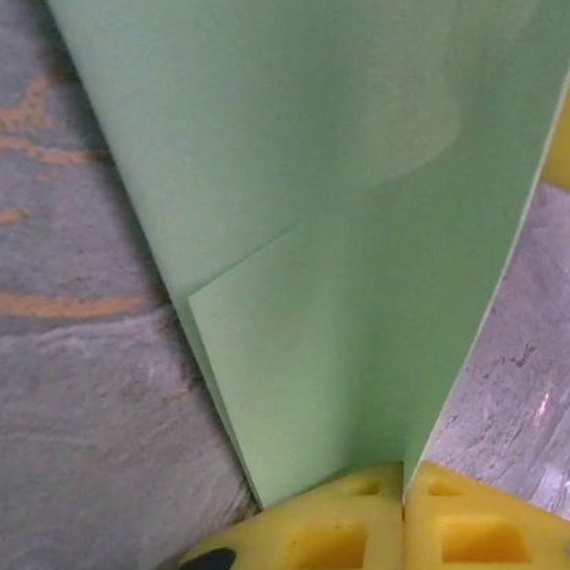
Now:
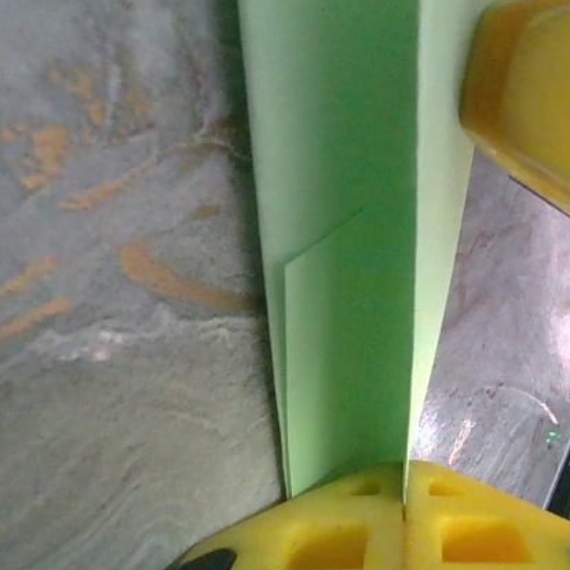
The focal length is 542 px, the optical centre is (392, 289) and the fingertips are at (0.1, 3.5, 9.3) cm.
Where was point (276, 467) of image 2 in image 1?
[197, 474]
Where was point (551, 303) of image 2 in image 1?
out of view
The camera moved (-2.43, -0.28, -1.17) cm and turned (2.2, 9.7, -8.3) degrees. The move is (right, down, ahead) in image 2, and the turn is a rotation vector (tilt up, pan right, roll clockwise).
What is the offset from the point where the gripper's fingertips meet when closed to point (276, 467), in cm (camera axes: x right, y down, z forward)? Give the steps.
Match in image 1: (197, 474)
Lens distortion: small
Without the rotation = (197, 474) rotated by (-2.2, -9.7, 8.3) degrees = (52, 474)
Disparity in x = 52 − 276 = -224 px
Pixels from centre = 52 − 392 = -340 px
Depth = (focal length × move right − pixels from centre × move ahead) ÷ disparity = (542 × (-2.43) − (-340) × (-1.17)) ÷ (-224) = (-1317.06 − 397.8) ÷ (-224) = -1714.86 ÷ (-224) = 7.7 cm
Right of the camera = (x − centre x) × depth ÷ focal length = (276 − 392) × 7.7 ÷ 542 = -1.6 cm
Down from the camera = (y − centre y) × depth ÷ focal length = (467 − 289) × 7.7 ÷ 542 = 2.5 cm
From the fingertips = (right, down, depth) − fingertips = (-1.6, 2.5, 7.7) − (0.1, 3.5, 9.3) = (-1.7, -1.0, -1.6) cm
If I closed now, would that point be between the fingertips? maybe
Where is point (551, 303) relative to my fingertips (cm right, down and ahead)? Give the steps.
Match in image 1: out of view, so can't triangulate
Estimated depth ≈ 21.6 cm
Right of the camera = (x − centre x) × depth ÷ focal length = (551 − 392) × 21.6 ÷ 542 = 6.3 cm
Down from the camera = (y − centre y) × depth ÷ focal length = (303 − 289) × 21.6 ÷ 542 = 0.6 cm
From the fingertips = (right, down, depth) − fingertips = (6.3, 0.6, 21.6) − (0.1, 3.5, 9.3) = (6.2, -2.9, 12.3) cm
If I closed now, would that point be between the fingertips? no
